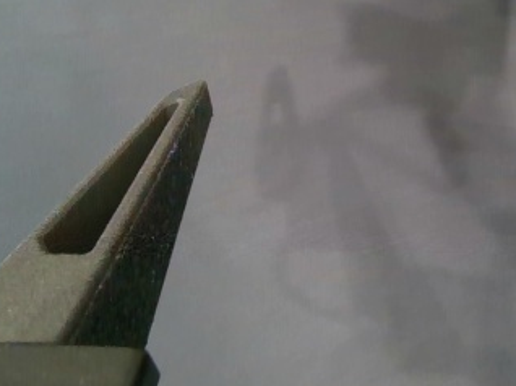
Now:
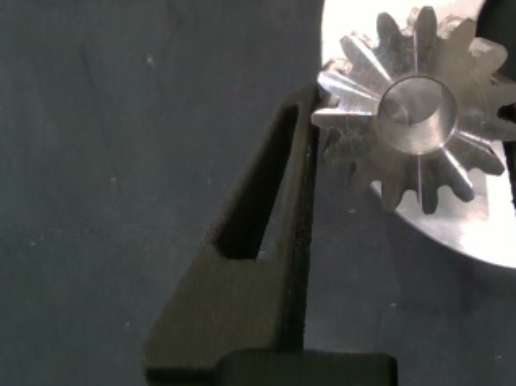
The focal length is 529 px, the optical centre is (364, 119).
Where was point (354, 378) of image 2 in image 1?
on the gripper
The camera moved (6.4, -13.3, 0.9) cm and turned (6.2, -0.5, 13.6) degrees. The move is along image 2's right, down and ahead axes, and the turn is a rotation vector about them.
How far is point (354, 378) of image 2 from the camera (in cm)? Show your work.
Same point in image 1: it moves with the camera, so can't triangulate
Estimated depth ≈ 6.0 cm
